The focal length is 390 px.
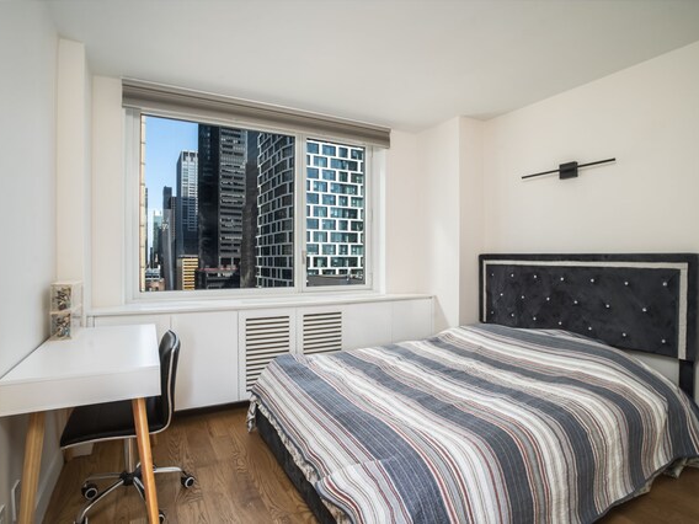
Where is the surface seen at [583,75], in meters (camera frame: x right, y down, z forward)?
(1.68, -1.34, 2.74)

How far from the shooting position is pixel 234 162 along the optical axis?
3.51 m

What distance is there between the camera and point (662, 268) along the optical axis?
232 centimetres

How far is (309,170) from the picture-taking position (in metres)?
3.80

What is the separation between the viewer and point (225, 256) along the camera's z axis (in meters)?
3.49

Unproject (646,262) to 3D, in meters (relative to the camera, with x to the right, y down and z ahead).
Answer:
(1.87, 0.00, 2.39)

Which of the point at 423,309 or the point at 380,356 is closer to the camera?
the point at 380,356

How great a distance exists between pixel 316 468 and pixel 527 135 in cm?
307

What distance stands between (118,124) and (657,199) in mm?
3795

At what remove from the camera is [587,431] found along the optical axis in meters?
1.70

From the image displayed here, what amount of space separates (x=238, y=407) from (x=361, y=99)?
2.72 m

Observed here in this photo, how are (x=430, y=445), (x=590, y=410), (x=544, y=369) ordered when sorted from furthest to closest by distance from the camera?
(x=544, y=369), (x=590, y=410), (x=430, y=445)

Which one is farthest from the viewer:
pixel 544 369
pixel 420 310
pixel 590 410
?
pixel 420 310

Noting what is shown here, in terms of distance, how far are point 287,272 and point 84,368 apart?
228 centimetres

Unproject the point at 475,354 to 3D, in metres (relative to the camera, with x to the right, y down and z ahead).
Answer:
(0.89, 0.65, 2.70)

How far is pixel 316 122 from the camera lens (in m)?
3.52

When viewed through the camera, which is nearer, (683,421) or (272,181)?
(683,421)

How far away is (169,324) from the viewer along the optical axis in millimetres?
2766

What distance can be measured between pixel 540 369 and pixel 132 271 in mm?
3034

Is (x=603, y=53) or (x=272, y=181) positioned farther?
(x=272, y=181)

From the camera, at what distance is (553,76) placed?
2.76 metres

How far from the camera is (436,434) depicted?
5.00 feet

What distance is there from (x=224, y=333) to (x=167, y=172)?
1.44m
